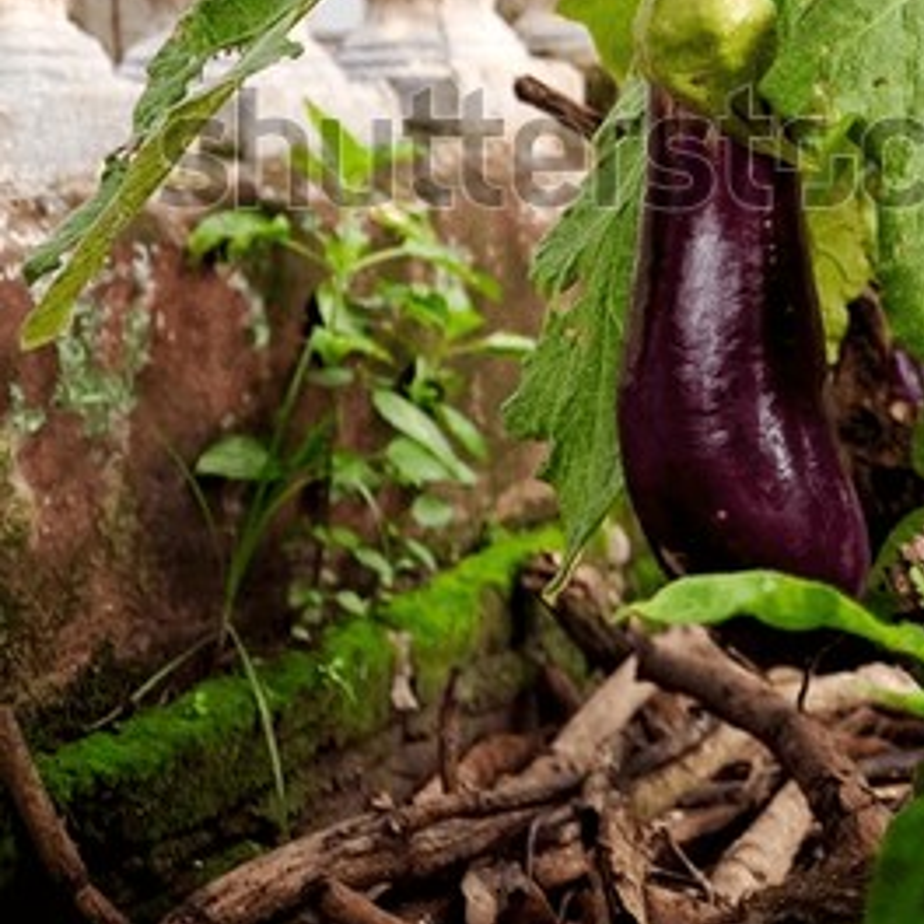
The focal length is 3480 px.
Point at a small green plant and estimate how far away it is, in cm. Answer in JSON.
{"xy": [358, 383], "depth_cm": 147.2}
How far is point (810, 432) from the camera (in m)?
0.937
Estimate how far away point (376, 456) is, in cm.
146.9
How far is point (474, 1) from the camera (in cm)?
176.4
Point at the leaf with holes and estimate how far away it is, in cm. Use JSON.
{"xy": [586, 330], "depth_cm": 105.2}
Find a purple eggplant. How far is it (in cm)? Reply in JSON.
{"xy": [729, 369], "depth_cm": 92.8}
